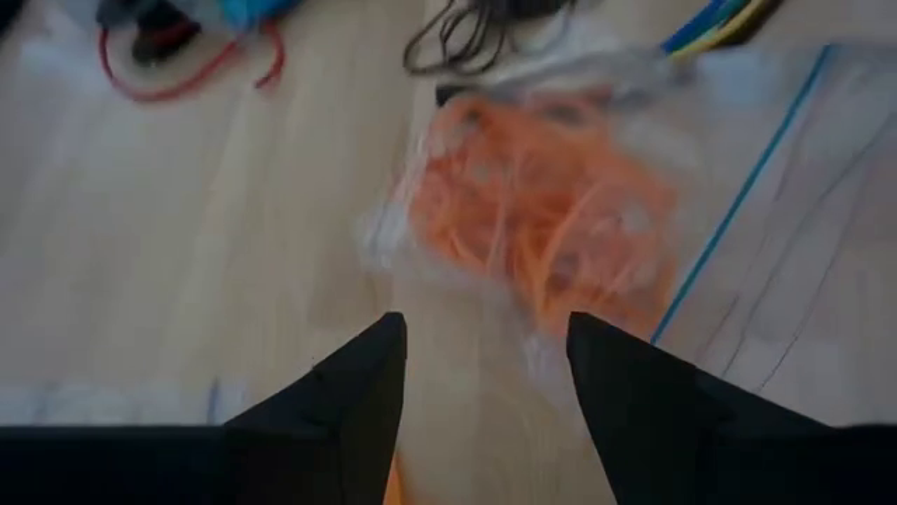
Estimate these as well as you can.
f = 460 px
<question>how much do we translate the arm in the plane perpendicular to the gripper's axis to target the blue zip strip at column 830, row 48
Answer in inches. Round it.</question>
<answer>Right by 6 inches, up by 3 inches.</answer>
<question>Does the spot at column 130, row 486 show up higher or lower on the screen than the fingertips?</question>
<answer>Lower.</answer>
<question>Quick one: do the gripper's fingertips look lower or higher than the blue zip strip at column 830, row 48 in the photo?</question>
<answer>Lower.</answer>
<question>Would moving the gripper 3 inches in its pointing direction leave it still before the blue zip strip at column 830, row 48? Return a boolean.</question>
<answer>True</answer>
